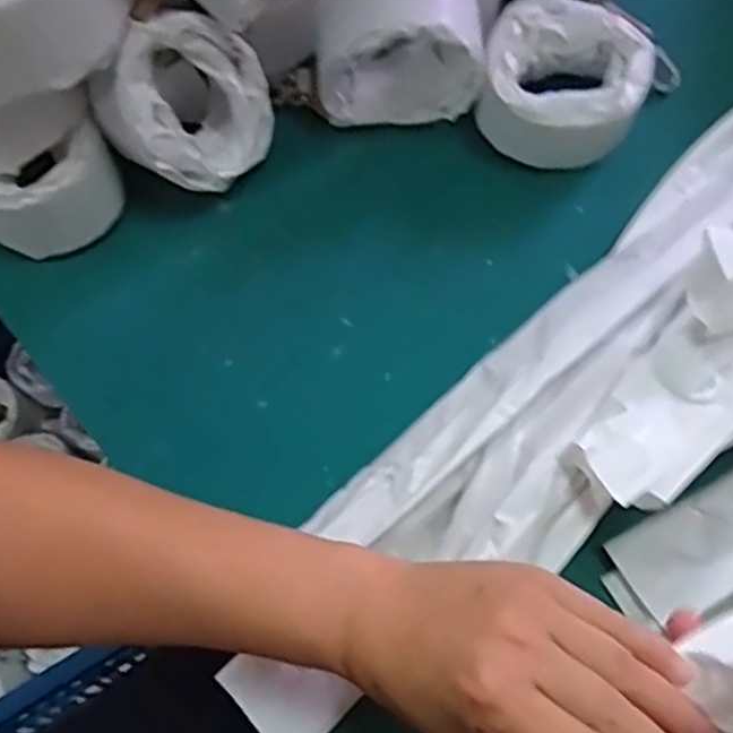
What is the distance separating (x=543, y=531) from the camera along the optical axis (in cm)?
36.9

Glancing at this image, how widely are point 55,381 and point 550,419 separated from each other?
0.30 meters

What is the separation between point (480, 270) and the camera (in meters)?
0.50

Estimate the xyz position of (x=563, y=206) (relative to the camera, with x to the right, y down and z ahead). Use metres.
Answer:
(0.123, -0.098, 0.512)

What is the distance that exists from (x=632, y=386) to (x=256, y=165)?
0.27m

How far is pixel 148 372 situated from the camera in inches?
19.55

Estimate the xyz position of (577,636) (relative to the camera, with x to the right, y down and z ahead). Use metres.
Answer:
(0.075, 0.096, 0.282)

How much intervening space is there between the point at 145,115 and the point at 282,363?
0.491ft

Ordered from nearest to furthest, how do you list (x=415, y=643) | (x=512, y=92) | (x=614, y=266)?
1. (x=415, y=643)
2. (x=614, y=266)
3. (x=512, y=92)

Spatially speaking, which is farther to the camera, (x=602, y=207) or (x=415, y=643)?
(x=602, y=207)

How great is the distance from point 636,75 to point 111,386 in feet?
1.19

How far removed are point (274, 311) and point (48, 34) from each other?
6.85 inches

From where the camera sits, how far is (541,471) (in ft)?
1.23

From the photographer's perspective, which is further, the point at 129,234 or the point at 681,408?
the point at 129,234

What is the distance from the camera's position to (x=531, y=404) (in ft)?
1.32

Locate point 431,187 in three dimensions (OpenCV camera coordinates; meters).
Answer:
(0.042, -0.112, 0.527)

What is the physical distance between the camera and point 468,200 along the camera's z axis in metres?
0.52

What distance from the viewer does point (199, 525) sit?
1.084 ft

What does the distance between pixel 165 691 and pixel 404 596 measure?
497mm

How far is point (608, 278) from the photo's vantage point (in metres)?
0.43

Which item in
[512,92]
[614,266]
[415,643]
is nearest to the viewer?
[415,643]

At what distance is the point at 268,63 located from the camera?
1.776ft

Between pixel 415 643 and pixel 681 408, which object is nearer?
pixel 415 643
